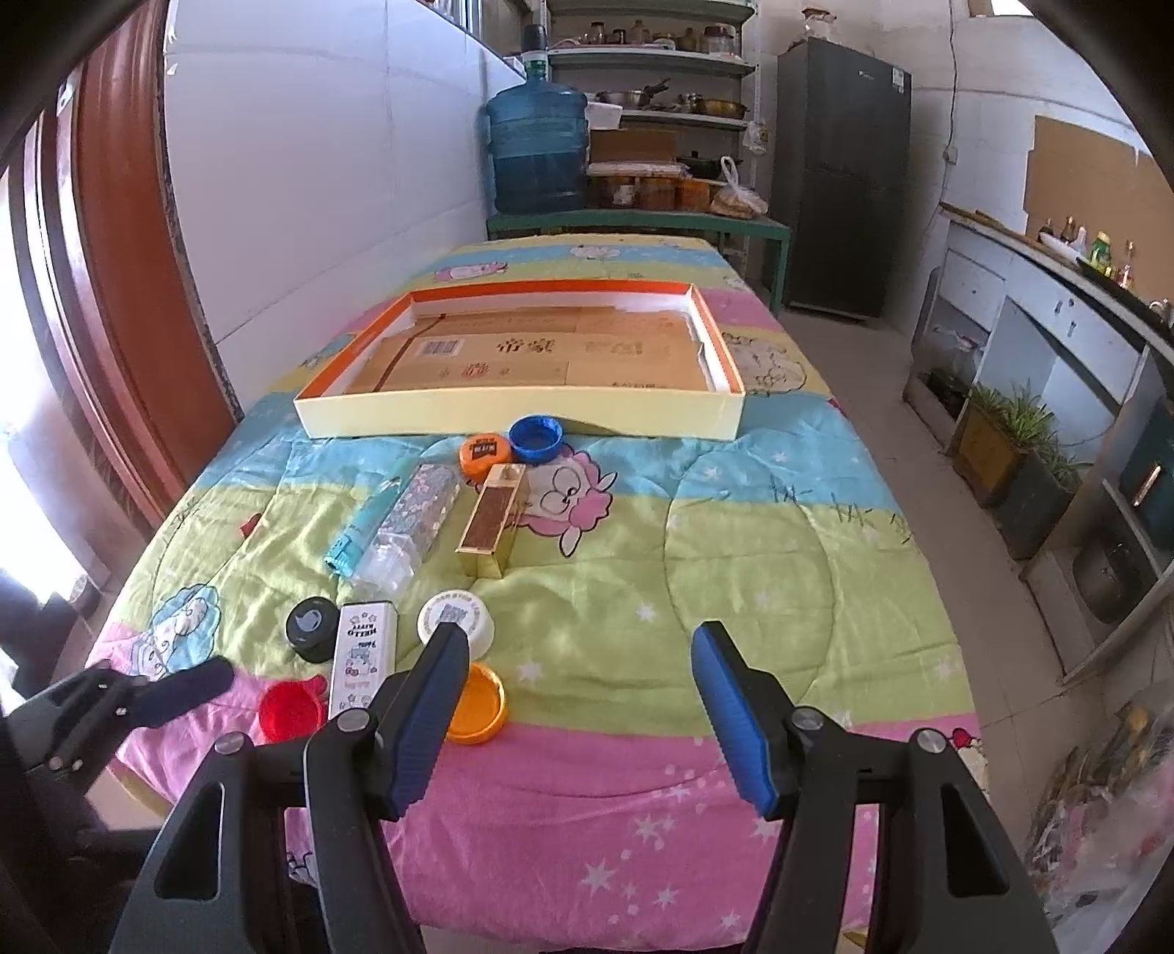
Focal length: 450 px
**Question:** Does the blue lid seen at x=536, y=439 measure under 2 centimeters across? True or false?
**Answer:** False

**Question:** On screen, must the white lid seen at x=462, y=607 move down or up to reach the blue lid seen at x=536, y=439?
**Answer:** Up

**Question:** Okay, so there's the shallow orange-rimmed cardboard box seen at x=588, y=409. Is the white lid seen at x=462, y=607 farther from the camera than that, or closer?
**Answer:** Closer

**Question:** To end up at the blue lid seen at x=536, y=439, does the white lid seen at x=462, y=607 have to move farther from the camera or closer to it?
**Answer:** Farther

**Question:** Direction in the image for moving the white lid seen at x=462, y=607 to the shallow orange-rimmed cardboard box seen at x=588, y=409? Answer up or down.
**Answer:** Up

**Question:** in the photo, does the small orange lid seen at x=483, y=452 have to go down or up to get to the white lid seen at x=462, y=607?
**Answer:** Down

